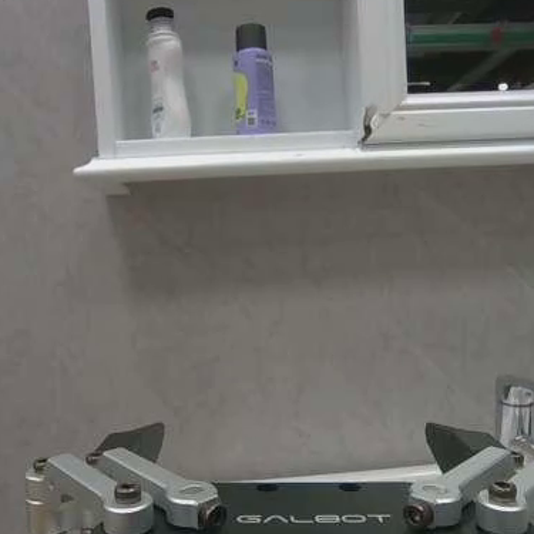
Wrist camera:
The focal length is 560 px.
Question: Can you tell whether the shampoo is broader than 64 millimetres? Return a boolean.
Answer: False

Question: For this image, determine the depth of the cleanser.
Answer: 609 millimetres

Question: need distance the shampoo to the cleanser
Answer: 98 millimetres

